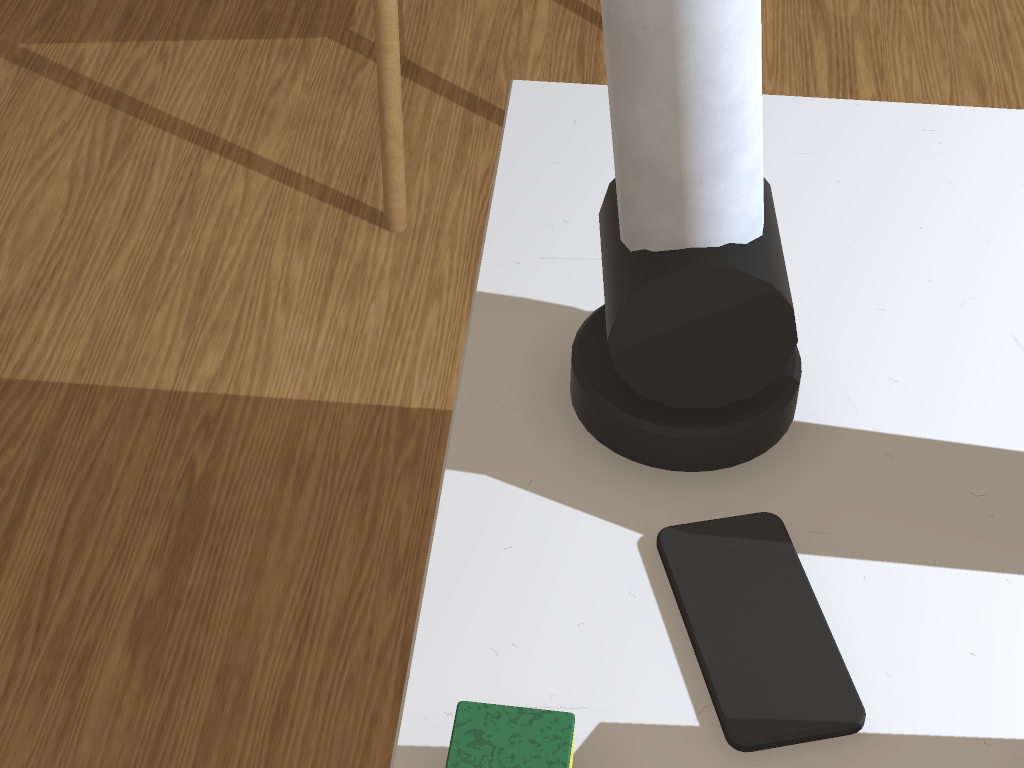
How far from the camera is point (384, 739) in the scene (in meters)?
1.653

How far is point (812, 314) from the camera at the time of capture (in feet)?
3.721

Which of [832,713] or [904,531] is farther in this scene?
[904,531]

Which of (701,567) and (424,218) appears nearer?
(701,567)

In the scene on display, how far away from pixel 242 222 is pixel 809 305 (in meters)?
1.224

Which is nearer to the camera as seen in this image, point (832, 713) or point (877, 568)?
point (832, 713)

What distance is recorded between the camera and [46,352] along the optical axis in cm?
204.8

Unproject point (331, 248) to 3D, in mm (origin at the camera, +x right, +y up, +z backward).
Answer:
(-224, 169, -2194)

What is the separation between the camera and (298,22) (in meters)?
2.583

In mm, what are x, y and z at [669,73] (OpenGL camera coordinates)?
(78, 154, -875)

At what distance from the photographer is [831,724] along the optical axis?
88.8 centimetres

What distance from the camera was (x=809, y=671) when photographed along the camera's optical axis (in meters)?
0.912

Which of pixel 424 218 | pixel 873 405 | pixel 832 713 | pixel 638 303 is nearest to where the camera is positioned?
pixel 832 713

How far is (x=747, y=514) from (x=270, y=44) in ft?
5.619

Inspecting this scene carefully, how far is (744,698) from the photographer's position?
90.0cm

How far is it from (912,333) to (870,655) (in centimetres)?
26.7

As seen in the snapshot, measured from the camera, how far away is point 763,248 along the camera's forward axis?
964 mm

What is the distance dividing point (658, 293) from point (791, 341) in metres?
0.083

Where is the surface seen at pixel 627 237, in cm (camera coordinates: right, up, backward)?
(6.4, 8.1, -97.4)

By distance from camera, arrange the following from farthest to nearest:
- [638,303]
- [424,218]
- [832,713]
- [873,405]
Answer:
[424,218], [873,405], [638,303], [832,713]

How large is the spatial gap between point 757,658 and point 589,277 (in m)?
0.331

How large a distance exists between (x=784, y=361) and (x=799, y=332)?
144mm

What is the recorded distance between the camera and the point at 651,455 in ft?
3.347
